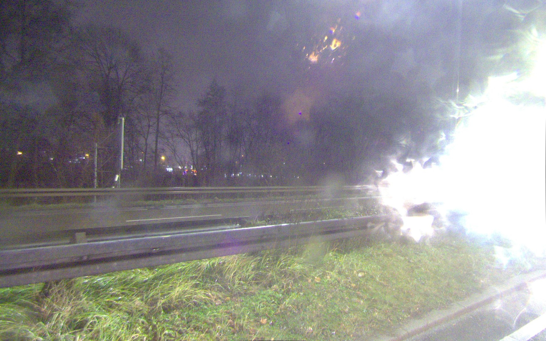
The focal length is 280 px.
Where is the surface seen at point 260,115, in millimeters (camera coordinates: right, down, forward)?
(-2005, -7524, 38299)

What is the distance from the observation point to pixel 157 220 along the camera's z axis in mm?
8042

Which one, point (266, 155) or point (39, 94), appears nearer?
point (39, 94)

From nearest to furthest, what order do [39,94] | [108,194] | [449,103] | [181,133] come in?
[449,103] < [108,194] < [39,94] < [181,133]

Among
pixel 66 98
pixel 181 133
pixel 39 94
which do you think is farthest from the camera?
pixel 181 133

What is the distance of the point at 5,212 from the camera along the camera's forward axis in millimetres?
9732

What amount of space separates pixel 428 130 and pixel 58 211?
39.6m

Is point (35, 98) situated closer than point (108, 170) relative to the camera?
No

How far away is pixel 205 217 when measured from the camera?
8.48 meters

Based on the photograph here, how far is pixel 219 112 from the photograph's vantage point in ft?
131

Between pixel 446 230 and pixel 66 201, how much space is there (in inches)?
581

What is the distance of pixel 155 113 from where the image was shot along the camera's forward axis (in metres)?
35.3

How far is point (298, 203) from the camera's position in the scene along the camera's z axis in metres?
3.86

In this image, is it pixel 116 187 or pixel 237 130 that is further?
pixel 237 130

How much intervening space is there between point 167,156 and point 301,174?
10.9 m

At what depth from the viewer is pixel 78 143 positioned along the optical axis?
14322mm

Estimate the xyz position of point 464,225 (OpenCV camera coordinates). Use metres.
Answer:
(4.34, 1.16, 6.42)

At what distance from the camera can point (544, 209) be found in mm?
9196

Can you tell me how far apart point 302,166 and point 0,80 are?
19481mm

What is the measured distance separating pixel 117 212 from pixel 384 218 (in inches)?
438

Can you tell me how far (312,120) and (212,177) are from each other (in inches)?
1492

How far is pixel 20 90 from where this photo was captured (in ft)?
55.0

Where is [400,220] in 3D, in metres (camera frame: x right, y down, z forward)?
(2.23, 0.82, 4.98)
